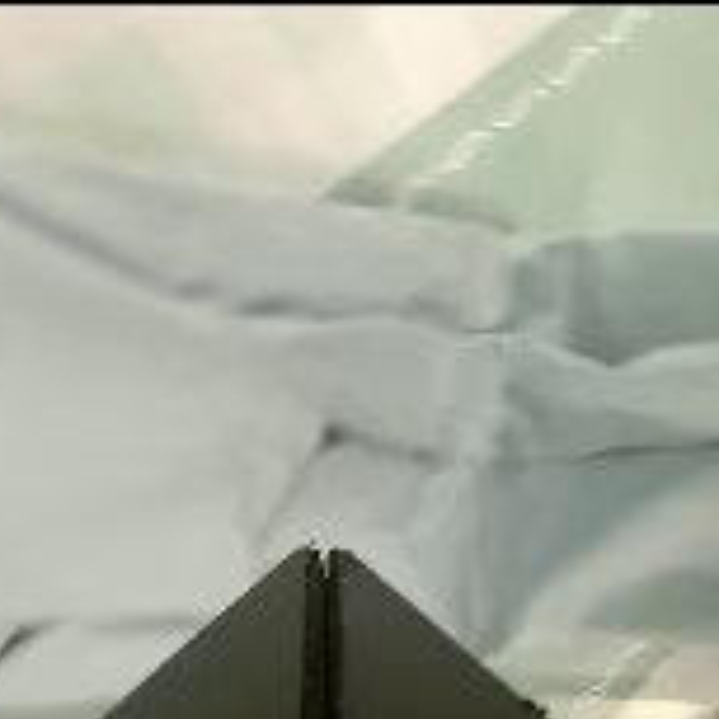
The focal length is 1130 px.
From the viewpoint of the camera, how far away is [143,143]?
0.35 meters

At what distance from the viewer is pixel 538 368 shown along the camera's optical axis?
0.43 metres

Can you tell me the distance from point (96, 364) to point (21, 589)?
0.07 meters

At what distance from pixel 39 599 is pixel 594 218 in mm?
267

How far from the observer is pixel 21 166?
33.2 cm

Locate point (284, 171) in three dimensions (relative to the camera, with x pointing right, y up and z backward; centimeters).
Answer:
(-2.5, 6.3, -38.4)

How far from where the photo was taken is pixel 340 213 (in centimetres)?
39.8

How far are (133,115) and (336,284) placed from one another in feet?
0.30

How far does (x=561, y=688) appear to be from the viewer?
1.556 ft

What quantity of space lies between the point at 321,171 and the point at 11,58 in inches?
4.34

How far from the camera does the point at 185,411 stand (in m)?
0.37

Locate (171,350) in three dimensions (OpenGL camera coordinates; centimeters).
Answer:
(-6.1, 0.3, -36.4)

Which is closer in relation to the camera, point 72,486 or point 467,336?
point 72,486

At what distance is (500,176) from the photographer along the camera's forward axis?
43.8 cm

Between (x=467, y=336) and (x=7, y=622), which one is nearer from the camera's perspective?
(x=7, y=622)

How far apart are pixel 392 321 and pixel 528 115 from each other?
10.3cm

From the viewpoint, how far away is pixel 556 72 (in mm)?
452

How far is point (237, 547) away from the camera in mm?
382

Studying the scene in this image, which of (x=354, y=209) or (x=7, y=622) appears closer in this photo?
(x=7, y=622)

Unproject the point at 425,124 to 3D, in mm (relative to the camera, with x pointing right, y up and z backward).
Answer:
(24, 85, -416)

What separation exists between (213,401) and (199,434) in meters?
0.01
